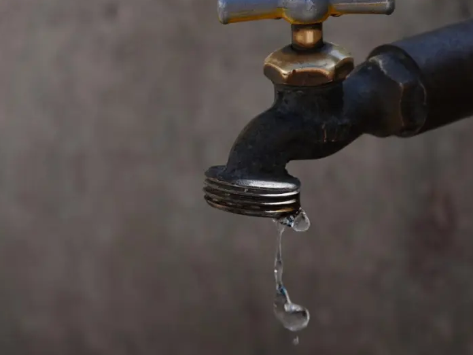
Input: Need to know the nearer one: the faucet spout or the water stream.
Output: It's the faucet spout.
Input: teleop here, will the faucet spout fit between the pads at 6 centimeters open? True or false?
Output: True.
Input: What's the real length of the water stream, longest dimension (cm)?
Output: Looks like 4.3 centimeters.
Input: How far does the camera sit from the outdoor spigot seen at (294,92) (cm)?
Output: 30.3 centimeters.
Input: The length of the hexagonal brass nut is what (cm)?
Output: close to 2.4 centimeters
